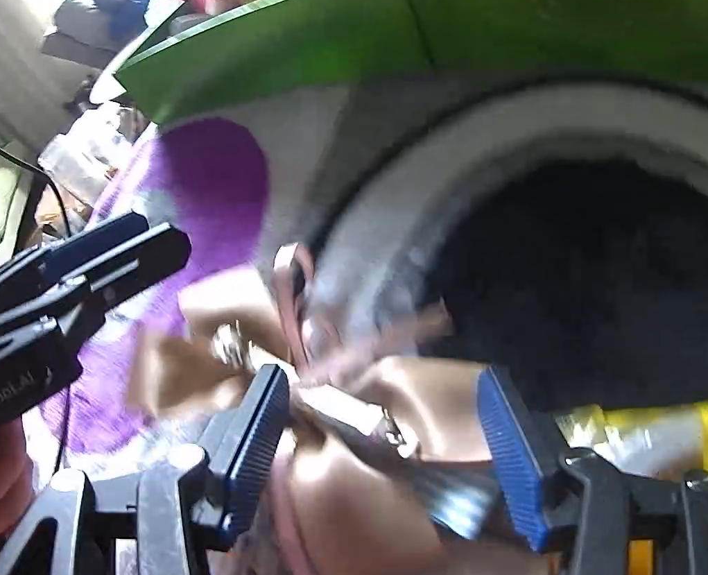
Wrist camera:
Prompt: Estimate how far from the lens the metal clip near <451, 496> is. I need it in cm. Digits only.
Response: 10.8

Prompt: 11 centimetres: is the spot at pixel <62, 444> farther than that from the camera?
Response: yep

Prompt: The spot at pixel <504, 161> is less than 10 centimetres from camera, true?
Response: nope

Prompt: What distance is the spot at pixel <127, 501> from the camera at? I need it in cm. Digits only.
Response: 6.8

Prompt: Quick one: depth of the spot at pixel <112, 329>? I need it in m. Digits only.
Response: 0.231

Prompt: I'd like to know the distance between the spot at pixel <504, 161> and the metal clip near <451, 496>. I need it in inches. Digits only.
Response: 5.4

